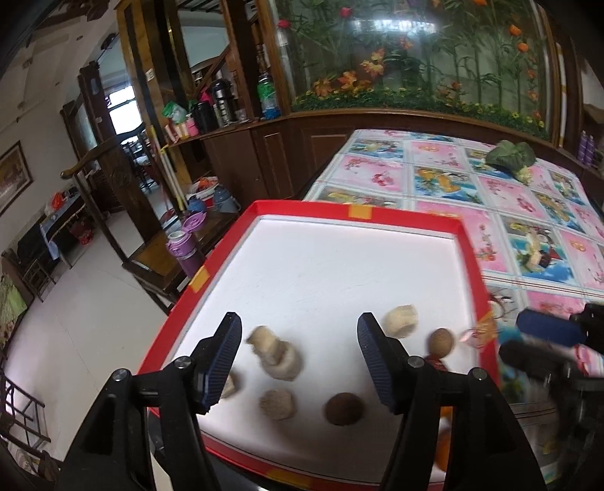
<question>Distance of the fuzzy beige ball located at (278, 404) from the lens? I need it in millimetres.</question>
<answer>128 millimetres, roughly.</answer>
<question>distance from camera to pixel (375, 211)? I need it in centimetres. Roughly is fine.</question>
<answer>Looks like 25 centimetres.</answer>
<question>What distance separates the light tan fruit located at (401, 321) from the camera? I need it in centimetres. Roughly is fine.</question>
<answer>The depth is 15 centimetres.</answer>
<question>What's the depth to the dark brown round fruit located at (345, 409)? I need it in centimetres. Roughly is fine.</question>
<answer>It's about 12 centimetres away.</answer>
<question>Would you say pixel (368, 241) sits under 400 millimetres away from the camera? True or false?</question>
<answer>True.</answer>
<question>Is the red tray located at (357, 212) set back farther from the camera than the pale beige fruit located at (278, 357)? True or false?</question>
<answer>True.</answer>
